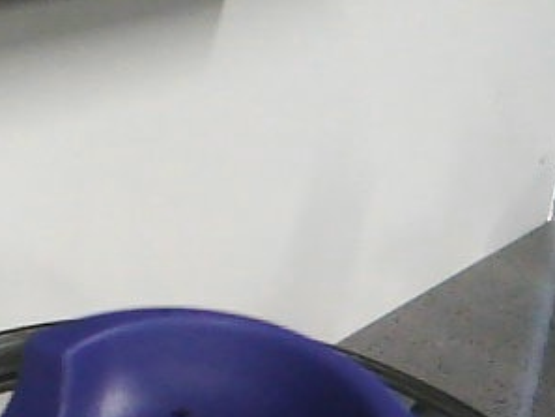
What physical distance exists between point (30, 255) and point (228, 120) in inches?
5.25

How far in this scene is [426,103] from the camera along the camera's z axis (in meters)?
0.632

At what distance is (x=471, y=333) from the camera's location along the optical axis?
672mm

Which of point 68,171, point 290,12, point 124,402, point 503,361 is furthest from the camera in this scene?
point 503,361

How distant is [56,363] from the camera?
0.110 m

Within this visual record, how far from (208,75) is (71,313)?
13.9 cm

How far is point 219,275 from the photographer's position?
53.1cm

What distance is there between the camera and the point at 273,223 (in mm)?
552

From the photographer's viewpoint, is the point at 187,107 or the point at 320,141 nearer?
the point at 187,107

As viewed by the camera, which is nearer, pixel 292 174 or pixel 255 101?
pixel 255 101

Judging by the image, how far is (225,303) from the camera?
1.783 ft

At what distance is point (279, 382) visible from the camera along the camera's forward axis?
0.114 meters

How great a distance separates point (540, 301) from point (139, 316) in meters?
0.638

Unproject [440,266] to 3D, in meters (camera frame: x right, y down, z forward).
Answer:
(0.125, 0.045, 0.730)

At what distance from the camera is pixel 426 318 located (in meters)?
0.686

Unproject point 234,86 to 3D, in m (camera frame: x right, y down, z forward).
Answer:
(-0.023, -0.064, 0.489)

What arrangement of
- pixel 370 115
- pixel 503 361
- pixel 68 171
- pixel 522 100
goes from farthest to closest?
1. pixel 522 100
2. pixel 503 361
3. pixel 370 115
4. pixel 68 171

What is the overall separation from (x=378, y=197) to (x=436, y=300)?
123 millimetres

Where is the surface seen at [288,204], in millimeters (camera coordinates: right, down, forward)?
(7, -2, 557)

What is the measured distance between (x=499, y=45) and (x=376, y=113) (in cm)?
13.6

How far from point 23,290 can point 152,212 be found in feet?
0.269

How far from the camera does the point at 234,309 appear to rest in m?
0.553

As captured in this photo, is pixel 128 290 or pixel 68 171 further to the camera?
pixel 128 290
